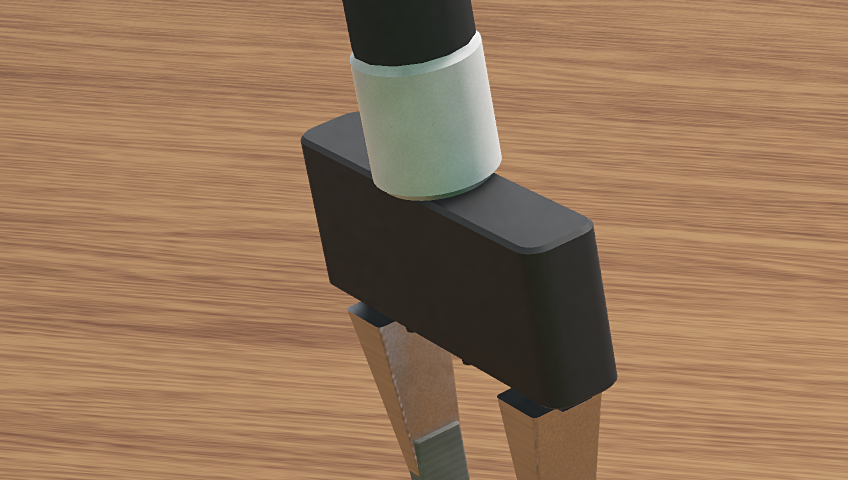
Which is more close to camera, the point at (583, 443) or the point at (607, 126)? the point at (583, 443)
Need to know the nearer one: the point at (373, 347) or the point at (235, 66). the point at (373, 347)
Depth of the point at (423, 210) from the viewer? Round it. approximately 91 centimeters
